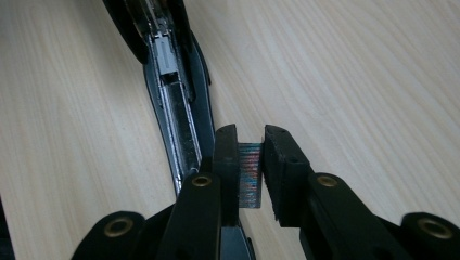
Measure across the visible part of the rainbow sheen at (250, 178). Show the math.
True size ≈ 2.7 cm
Edges: (250, 143), (250, 207)
Apparent size = 207 − 143 = 64 px
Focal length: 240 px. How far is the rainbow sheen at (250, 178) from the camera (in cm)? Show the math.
Depth = focal length × true size / apparent size = 240 × 2.7 / 64 = 10.1 cm
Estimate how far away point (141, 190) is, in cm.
18.9
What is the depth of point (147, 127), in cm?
20.1
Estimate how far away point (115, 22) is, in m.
0.15
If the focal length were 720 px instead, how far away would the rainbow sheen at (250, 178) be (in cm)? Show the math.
Depth = focal length × true size / apparent size = 720 × 2.7 / 64 = 30.4 cm
